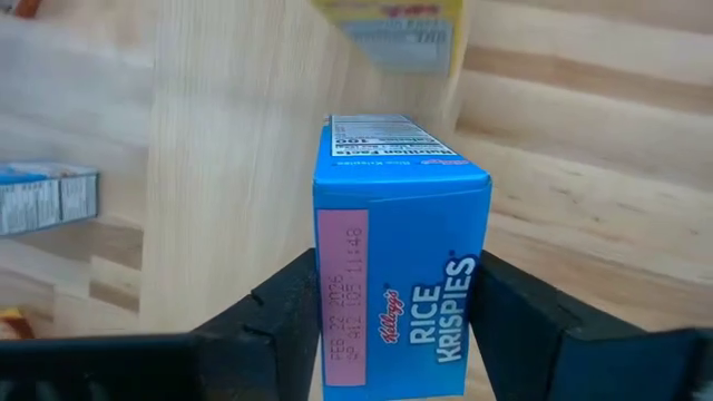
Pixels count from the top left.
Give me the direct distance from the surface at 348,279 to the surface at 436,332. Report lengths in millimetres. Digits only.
30
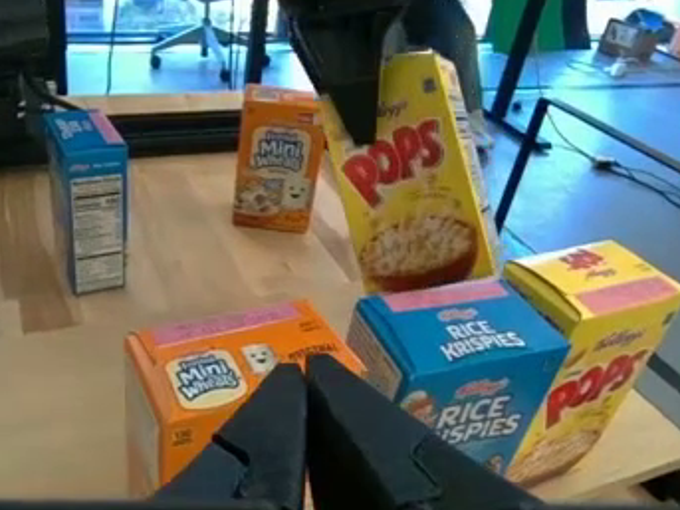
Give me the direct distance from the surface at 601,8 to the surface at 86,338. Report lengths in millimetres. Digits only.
5157
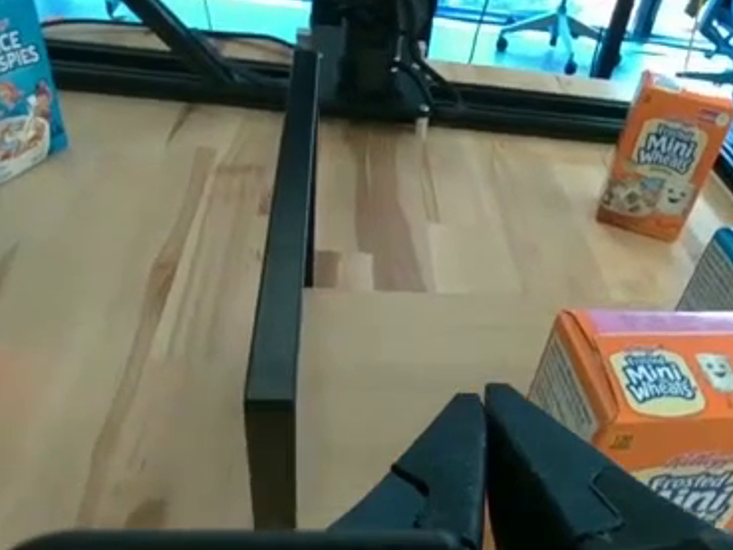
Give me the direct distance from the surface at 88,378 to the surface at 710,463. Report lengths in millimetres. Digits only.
318
